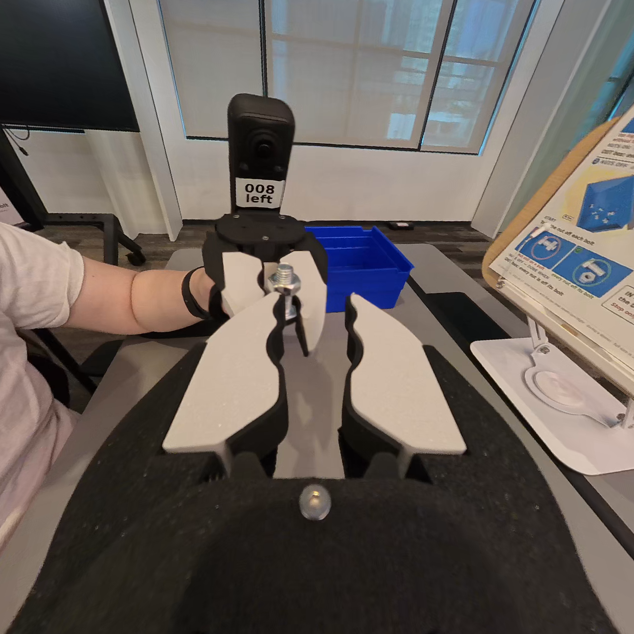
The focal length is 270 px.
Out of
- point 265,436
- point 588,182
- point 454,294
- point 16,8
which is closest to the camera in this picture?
point 265,436

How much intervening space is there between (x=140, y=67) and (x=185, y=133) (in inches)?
18.11

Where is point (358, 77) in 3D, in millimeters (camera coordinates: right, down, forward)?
(365, -2128, 2360)

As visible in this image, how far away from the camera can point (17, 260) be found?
0.984ft

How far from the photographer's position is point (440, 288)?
63.6 centimetres

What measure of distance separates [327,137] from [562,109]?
7.144ft

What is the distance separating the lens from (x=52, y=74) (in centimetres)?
108.4

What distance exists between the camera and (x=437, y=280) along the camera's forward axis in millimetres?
661

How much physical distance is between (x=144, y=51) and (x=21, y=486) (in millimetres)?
2919

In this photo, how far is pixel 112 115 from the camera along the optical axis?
1.199 meters

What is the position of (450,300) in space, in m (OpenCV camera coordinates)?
(0.299, -0.036, 0.596)

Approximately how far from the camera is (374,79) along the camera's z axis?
238.4 cm

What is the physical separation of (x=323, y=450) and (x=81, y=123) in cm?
171.4

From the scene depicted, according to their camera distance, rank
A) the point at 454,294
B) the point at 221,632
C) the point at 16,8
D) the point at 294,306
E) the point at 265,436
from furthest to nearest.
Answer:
the point at 16,8
the point at 454,294
the point at 294,306
the point at 265,436
the point at 221,632

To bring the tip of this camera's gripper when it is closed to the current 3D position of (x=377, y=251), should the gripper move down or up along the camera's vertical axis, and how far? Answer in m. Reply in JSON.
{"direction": "up", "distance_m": 0.145}

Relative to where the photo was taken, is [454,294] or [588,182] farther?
[454,294]

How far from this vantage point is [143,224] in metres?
2.495

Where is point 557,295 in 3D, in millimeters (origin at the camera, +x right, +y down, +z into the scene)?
(294, -26, 325)

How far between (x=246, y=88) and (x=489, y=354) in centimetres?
284.8

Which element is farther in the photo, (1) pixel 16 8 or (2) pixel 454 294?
(1) pixel 16 8

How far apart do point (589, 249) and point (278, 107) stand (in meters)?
0.372

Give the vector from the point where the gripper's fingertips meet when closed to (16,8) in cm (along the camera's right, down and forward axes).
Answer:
(-110.0, -112.0, 83.0)

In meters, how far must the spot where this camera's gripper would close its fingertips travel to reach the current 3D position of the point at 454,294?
0.571

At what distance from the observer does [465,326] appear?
52.5cm

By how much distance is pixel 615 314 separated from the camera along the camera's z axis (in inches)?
10.89

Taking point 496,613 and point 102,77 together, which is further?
point 102,77

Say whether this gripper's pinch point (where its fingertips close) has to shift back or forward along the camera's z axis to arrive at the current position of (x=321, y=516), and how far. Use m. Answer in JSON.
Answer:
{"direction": "back", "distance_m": 0.093}
